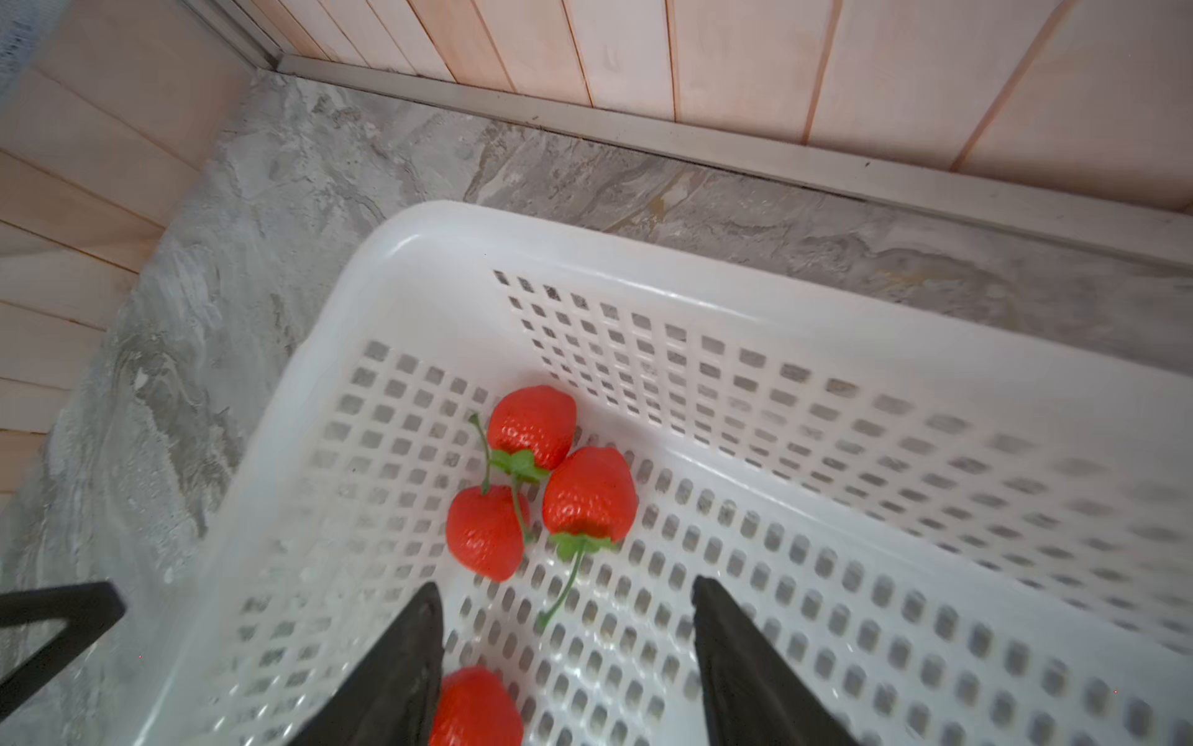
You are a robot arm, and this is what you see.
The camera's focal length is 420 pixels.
open gripper how much for the red strawberry at <482, 519>, in centimeters? Just the number.

3.4

If you measured straight from the green stem at <544, 615> to the white basket at <814, 418> with a ruler, what would you get, in centimeters? Just the number.

14.7

Is it the green stem at <544, 615> or the white basket that's closer to the camera?

white basket

I'd like the distance from the camera to the red strawberry at <482, 519>. Answer in centimeters. Just the number.

18.6

